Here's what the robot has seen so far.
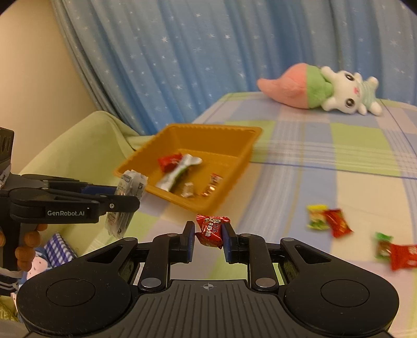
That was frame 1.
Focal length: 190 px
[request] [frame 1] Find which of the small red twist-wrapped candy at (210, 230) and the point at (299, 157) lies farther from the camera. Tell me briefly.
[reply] Looks like the point at (299, 157).
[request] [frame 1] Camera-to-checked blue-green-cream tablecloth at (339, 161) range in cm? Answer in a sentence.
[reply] The depth is 31.8 centimeters.
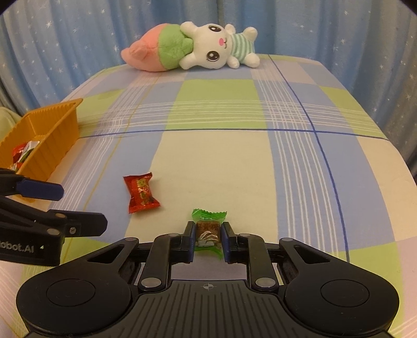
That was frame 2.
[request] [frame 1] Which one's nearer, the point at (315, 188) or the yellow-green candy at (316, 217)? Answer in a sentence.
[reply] The nearer one is the yellow-green candy at (316, 217).
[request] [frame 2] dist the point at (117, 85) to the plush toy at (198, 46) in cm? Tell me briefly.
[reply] Roughly 23.6 centimeters in a straight line.
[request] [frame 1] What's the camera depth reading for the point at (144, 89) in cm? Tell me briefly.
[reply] 103.9 centimeters, roughly.
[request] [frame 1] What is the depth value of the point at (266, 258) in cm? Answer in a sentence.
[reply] It's roughly 7.2 centimeters from the lens.
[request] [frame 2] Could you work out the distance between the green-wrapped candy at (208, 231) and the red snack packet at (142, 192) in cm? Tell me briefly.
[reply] Looks like 9.1 centimeters.
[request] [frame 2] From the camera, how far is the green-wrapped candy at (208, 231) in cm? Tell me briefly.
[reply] Close to 13.8 centimeters.
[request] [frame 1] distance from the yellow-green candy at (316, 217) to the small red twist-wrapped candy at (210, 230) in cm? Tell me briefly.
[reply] 19.0 centimeters
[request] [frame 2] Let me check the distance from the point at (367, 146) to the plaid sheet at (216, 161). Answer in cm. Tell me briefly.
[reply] Around 23.9 centimeters.
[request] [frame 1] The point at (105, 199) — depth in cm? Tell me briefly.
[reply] Roughly 18.0 centimeters from the viewpoint.
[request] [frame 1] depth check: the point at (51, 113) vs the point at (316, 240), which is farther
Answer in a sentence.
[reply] The point at (51, 113) is more distant.
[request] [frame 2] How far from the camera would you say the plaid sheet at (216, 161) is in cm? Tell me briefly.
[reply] 23.1 centimeters, roughly.
